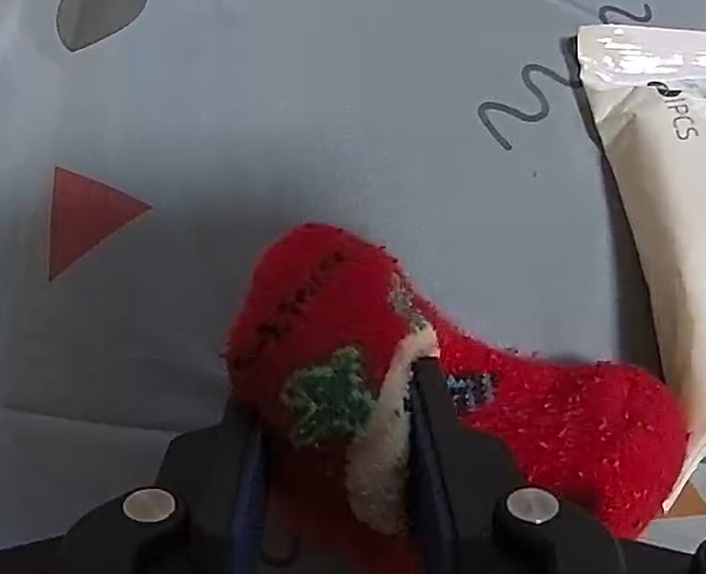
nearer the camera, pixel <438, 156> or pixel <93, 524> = Pixel <93, 524>.
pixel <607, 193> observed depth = 151 mm.
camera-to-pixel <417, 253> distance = 146 mm.
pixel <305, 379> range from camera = 96 mm.
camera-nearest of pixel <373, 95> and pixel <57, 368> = Pixel <57, 368>.
